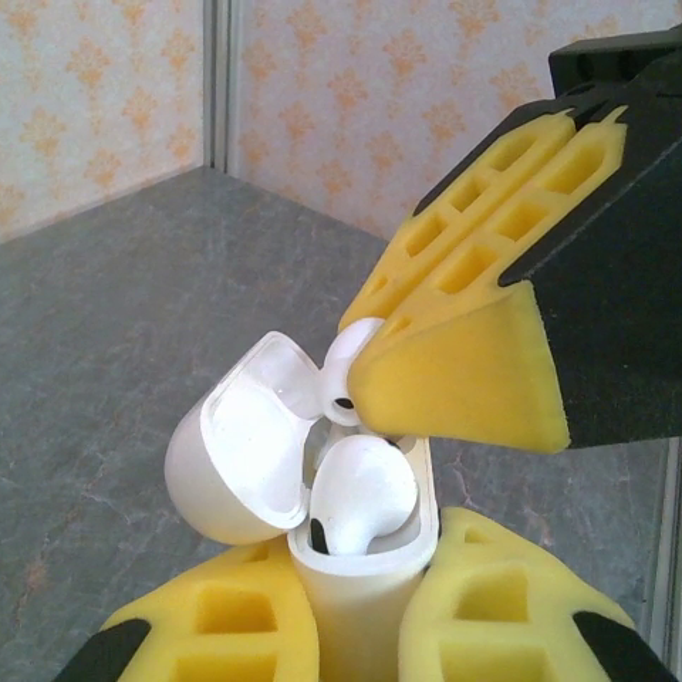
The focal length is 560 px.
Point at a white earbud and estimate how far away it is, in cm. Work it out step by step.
Location: (364, 489)
Edges: (363, 435), (363, 554)
Span in pixels = 554 − 435 = 119 px
Actual span ≈ 1.6 cm
Distance from the camera = focal length × actual span ÷ span in pixels = 560 × 1.6 ÷ 119 = 7.5 cm
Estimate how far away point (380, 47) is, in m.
0.69
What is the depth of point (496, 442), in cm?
9.9
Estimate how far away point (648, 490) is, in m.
0.49
